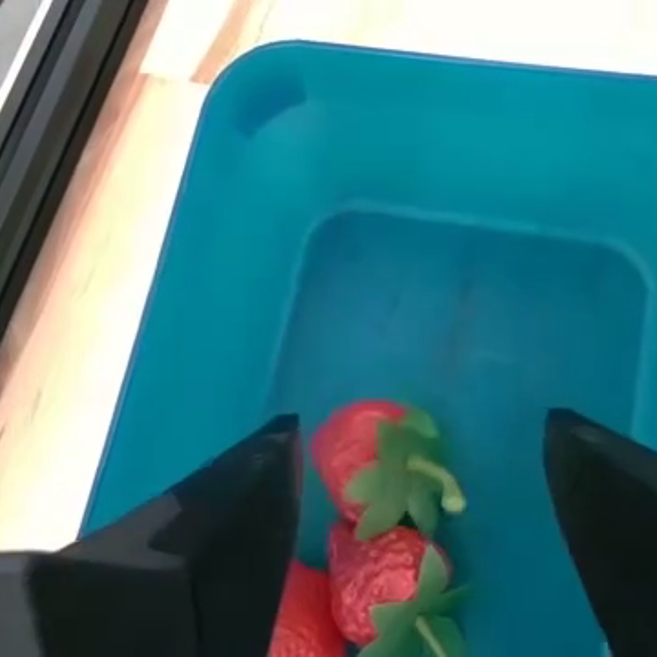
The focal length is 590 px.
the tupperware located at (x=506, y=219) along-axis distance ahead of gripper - 8.5 centimeters.
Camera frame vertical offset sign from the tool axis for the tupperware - Up.
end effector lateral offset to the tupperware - Right: 3.3 centimeters.
